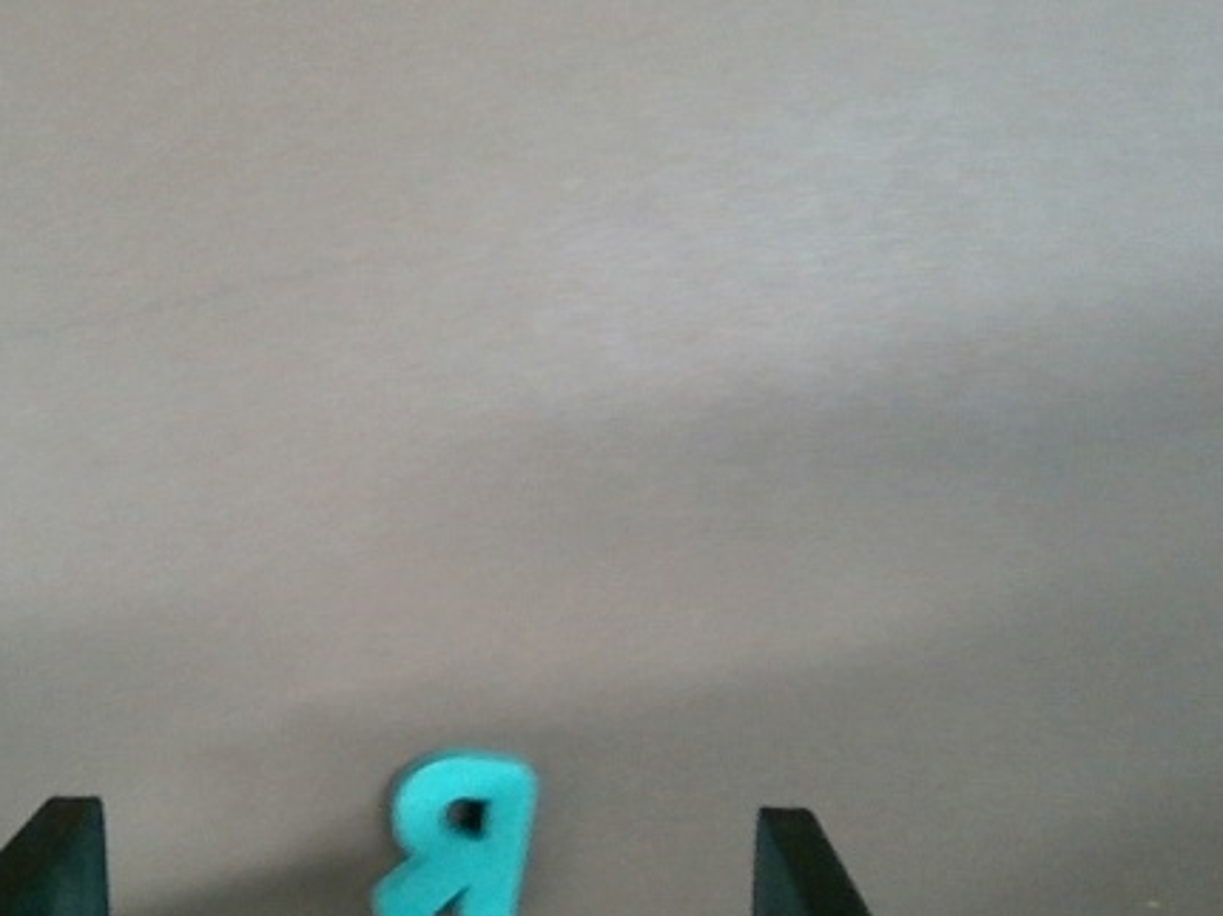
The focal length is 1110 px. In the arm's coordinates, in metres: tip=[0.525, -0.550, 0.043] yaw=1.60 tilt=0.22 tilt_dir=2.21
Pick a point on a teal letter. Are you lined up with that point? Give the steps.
Teal letter: pixel (459, 849)
Where the gripper would land: (406, 786)
Offset right in the image ≈ 0.010 m
Offset up in the image ≈ -0.012 m
Image right, in the arm's axes = (cos(yaw), sin(yaw)) = (cos(1.60), sin(1.60)) = (-0.029, 1.000)
Image up, in the arm's axes = (-sin(yaw), cos(yaw)) = (-1.000, -0.029)
Move = offset right × image right + offset up × image up = 0.010 × (-0.029, 1.000) + (-0.012) × (-1.000, -0.029) = (0.012, 0.010) m
Target = tip + move = (0.525, -0.550) + (0.012, 0.010) = (0.537, -0.540) m
Length of the move = √(0.012² + 0.010²) = 0.016 m
Lined up (within 0.02 m)? 0.016 < 0.02, so yes
